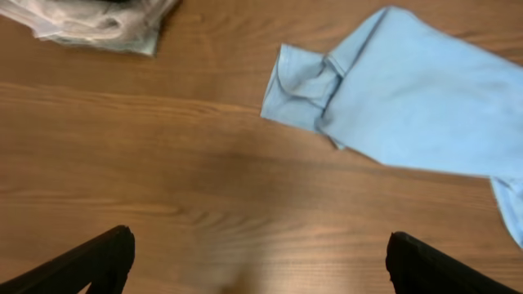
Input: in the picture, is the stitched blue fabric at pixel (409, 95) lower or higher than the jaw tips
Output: higher
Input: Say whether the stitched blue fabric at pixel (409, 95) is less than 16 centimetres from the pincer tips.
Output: no
